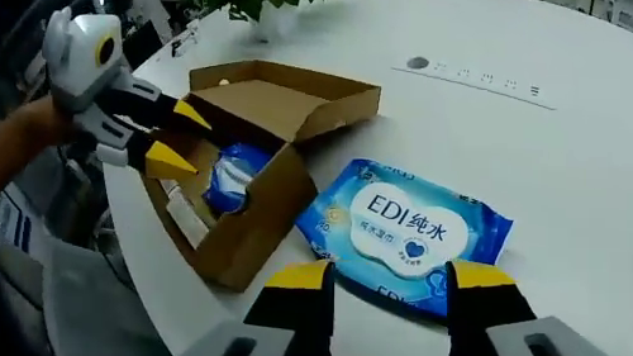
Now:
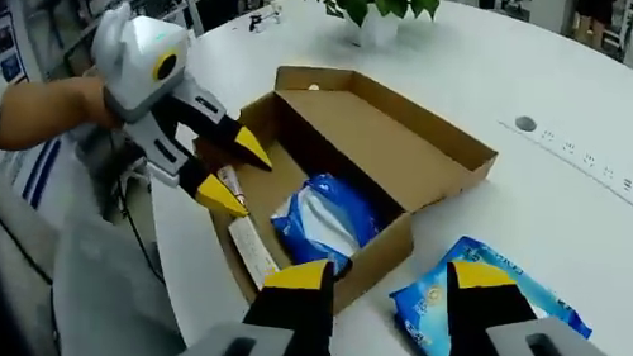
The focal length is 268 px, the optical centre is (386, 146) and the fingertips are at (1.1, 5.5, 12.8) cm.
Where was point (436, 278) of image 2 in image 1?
[332, 199]
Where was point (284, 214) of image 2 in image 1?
[208, 186]
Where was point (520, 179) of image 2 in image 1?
[414, 106]
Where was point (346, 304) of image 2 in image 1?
[271, 248]
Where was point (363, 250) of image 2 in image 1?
[255, 181]
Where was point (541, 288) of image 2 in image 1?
[436, 186]
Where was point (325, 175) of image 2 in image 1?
[236, 144]
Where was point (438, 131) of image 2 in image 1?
[328, 85]
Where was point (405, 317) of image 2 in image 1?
[311, 239]
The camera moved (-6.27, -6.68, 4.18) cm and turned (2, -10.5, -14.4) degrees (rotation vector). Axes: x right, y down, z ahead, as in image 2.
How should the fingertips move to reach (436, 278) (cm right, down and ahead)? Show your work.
Same point in image 1: (332, 199)
Lens distortion: too large to triangulate
Depth ≈ 21.5 cm
Right of the camera ≈ 4.4 cm
Down from the camera ≈ 11.8 cm
From the fingertips = (right, down, depth) - fingertips = (4.4, 11.8, 21.5) - (1.1, 5.5, 12.8) = (3.3, 6.3, 8.7) cm
Between the fingers? no
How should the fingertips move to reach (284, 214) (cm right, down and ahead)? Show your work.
Same point in image 1: (208, 186)
Lens distortion: too large to triangulate
Depth ≈ 28.5 cm
Right of the camera ≈ -11.8 cm
Down from the camera ≈ 7.9 cm
From the fingertips = (right, down, depth) - fingertips = (-11.8, 7.9, 28.5) - (1.1, 5.5, 12.8) = (-12.9, 2.4, 15.7) cm
Between the fingers? no
